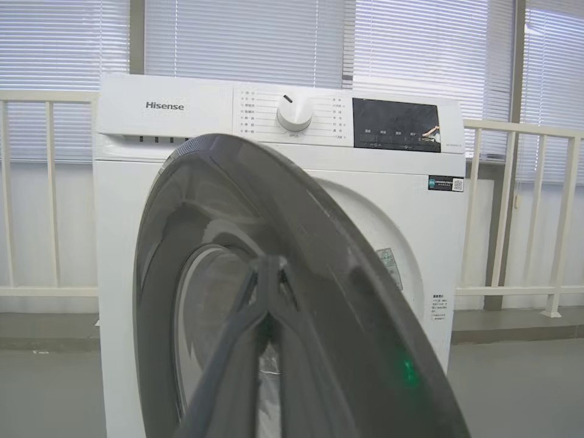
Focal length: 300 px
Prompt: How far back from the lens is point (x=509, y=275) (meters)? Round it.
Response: The camera is 1.47 m from point (x=509, y=275).

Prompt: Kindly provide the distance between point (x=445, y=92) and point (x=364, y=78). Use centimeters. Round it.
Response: About 34 cm apart.

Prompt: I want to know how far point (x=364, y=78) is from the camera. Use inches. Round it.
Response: Estimated at 47 in.

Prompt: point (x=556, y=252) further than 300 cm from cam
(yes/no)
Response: no

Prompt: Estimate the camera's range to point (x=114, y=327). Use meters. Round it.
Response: Depth: 0.43 m.

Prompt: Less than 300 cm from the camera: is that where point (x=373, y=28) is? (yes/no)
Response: yes

